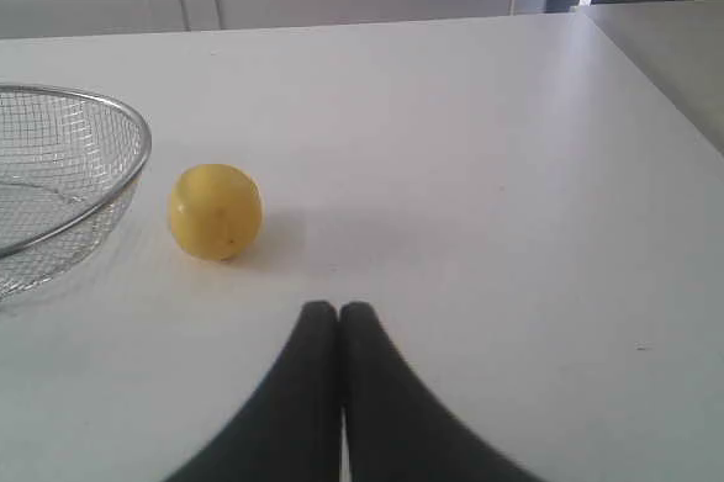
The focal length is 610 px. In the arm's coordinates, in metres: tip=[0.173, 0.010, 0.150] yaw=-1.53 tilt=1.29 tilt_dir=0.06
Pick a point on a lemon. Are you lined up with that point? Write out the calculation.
Lemon: pixel (216, 211)
Where the gripper would land if lowered straight down: below the picture
Offset right in the picture ≈ -0.068 m
Offset up in the picture ≈ 0.193 m
Picture right, in the arm's axes = (cos(yaw), sin(yaw)) = (cos(-1.53), sin(-1.53)) = (0.041, -0.999)
Picture up, in the arm's axes = (-sin(yaw), cos(yaw)) = (0.999, 0.041)
Move = offset right * picture right + offset up * picture up = -0.068 * (0.041, -0.999) + 0.193 * (0.999, 0.041) = (0.190, 0.076) m
Target = tip + move = (0.173, 0.010) + (0.190, 0.076) = (0.363, 0.086) m
Length of the move = sqrt(0.190^2 + 0.076^2) = 0.205 m
Lined up (within 0.02 m)? 0.205 >= 0.02, so no
